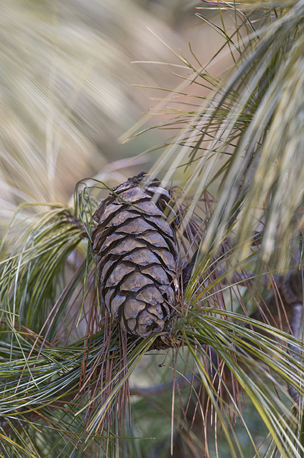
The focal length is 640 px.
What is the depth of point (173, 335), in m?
0.475
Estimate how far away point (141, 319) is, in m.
0.471
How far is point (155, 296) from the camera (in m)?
0.476
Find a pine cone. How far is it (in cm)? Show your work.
Location: (137, 255)
Edge pixels: (133, 177), (141, 336)
Size in the image = √((141 − 133)² + (336 − 177)²) = 159 px
Physical size ≈ 12.3 cm
Distance = focal length × physical size ÷ size in the image = 640 × 12.3 ÷ 159 = 49.5 cm
